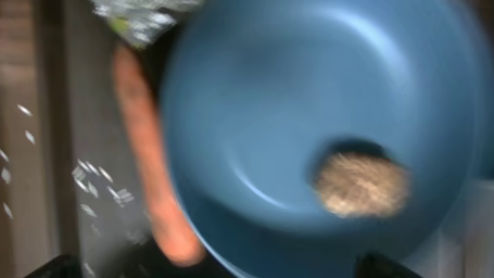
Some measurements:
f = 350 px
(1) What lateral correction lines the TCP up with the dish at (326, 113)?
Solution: right: 7.4 cm
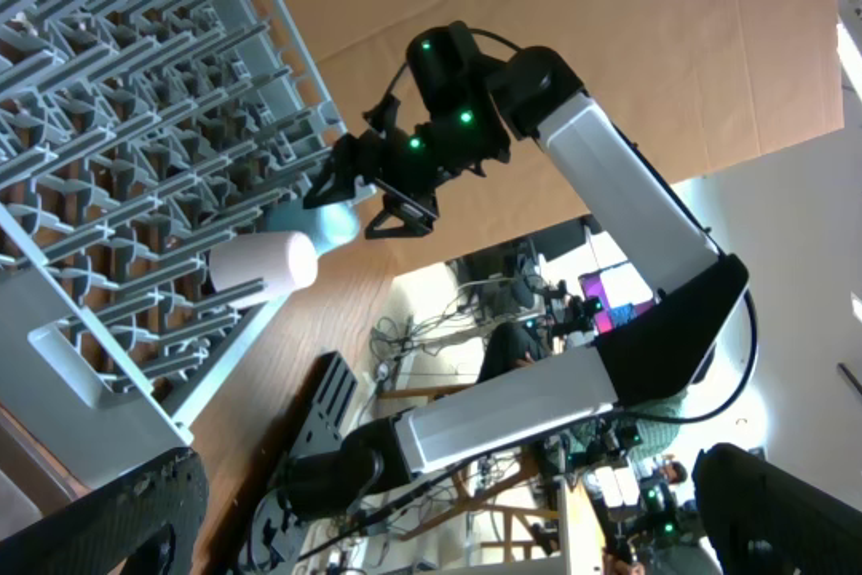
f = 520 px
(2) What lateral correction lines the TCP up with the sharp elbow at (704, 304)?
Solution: right: 19.0 cm
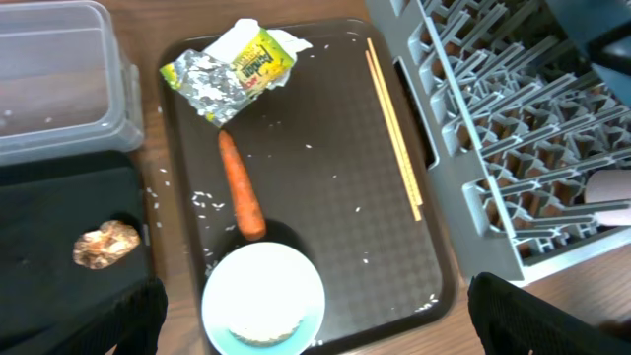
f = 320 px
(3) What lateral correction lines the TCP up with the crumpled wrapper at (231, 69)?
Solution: left: 10.7 cm
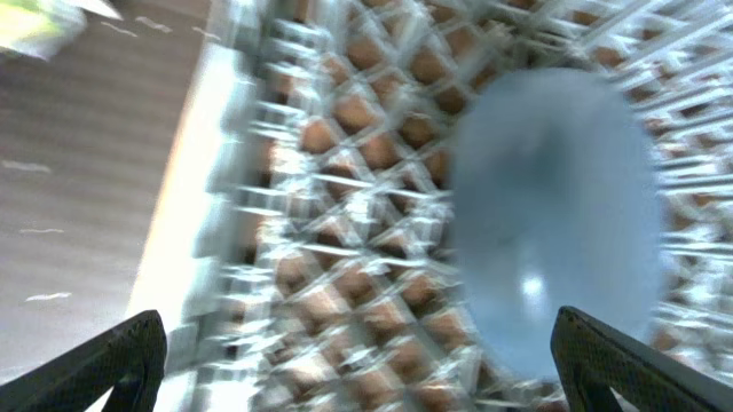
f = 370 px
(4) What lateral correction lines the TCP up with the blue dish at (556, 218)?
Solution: right: 9.3 cm
